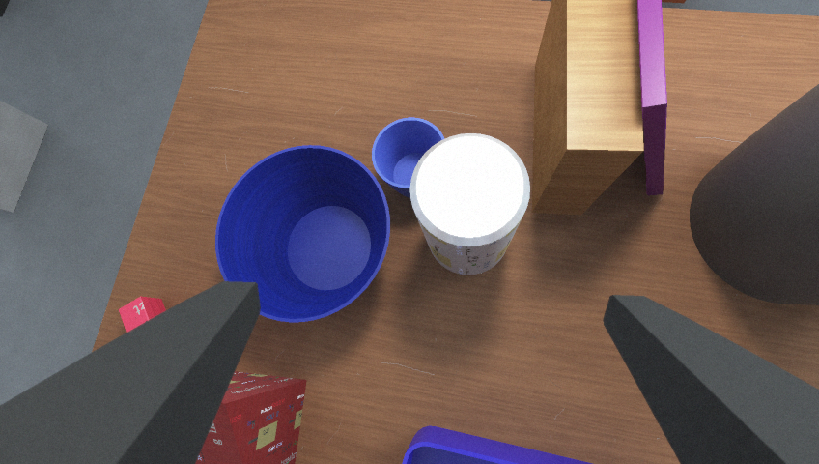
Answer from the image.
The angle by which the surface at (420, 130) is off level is 82°.
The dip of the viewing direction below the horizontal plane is 75°.
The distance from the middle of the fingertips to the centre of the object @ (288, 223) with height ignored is 123 mm.
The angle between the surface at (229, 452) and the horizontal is 40°.
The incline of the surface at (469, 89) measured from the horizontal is 0°.
